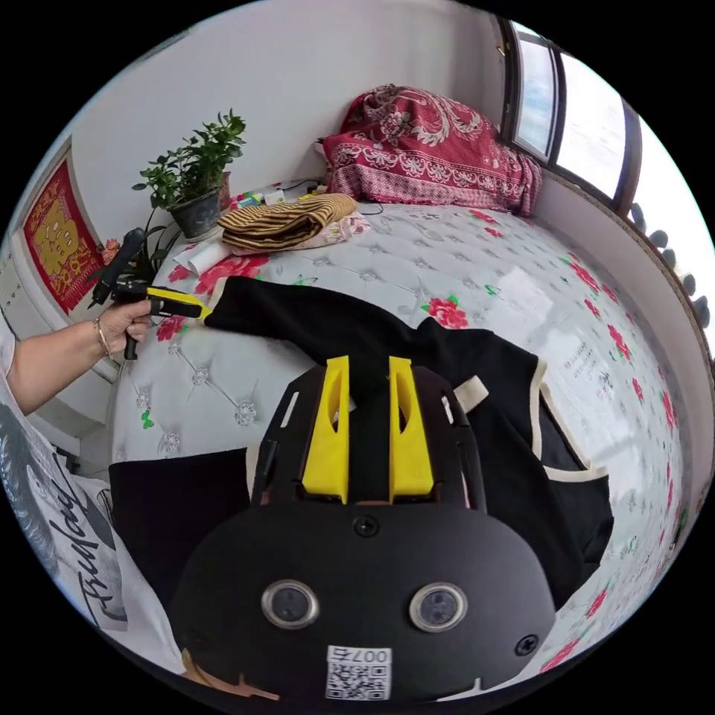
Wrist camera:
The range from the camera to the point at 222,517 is 15.0 cm.
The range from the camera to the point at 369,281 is 34.4 cm.
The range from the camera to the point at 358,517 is 4.7 cm.
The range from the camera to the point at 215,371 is 25.0 cm.
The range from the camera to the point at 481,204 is 67.1 cm.
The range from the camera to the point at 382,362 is 24.0 cm.
